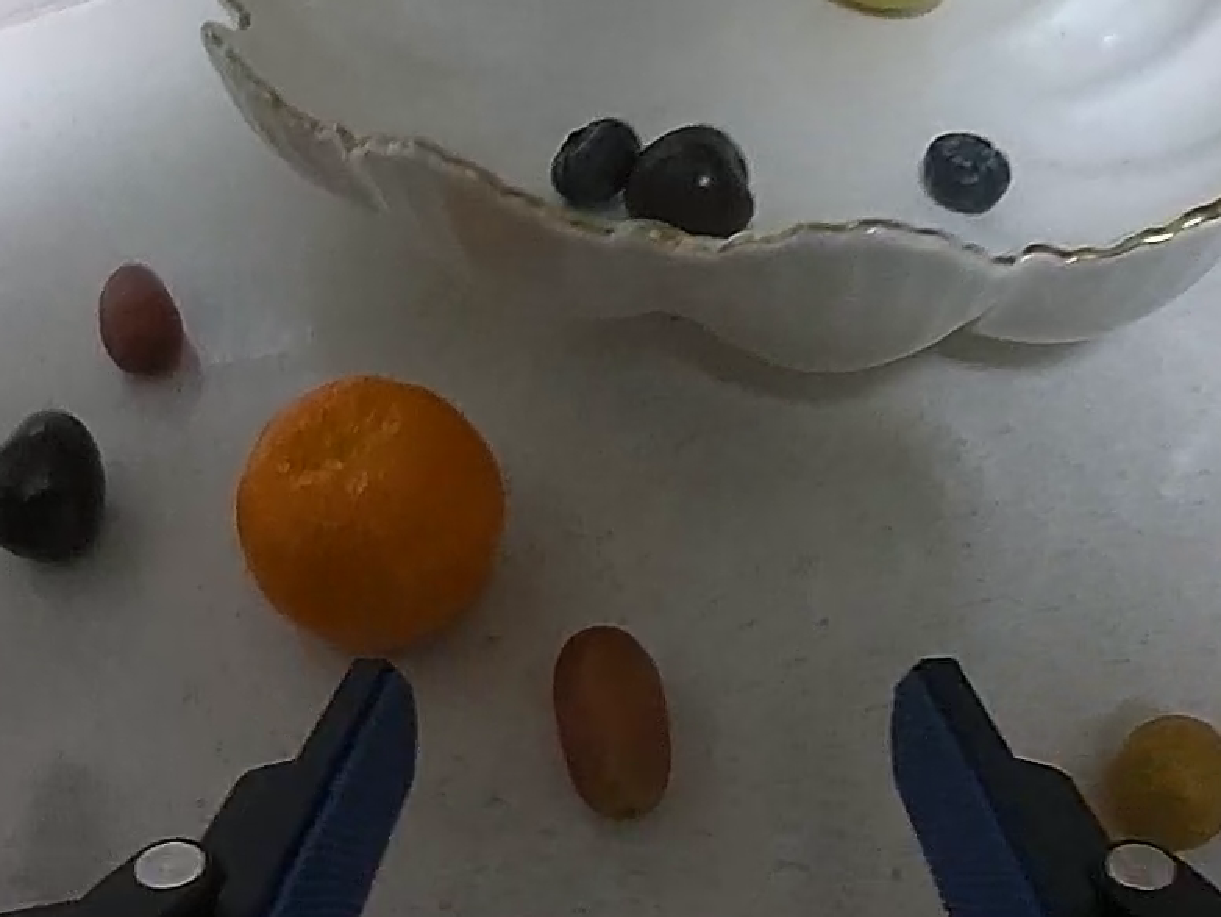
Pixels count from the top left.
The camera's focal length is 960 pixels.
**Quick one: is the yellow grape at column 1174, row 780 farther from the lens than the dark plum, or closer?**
closer

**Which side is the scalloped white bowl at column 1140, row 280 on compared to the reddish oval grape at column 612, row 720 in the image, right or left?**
right

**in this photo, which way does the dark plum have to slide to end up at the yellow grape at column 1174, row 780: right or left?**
right

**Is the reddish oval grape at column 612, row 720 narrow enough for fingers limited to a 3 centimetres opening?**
yes

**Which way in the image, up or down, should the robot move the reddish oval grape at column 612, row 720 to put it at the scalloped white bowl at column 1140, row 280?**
up

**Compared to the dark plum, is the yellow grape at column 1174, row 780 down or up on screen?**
down

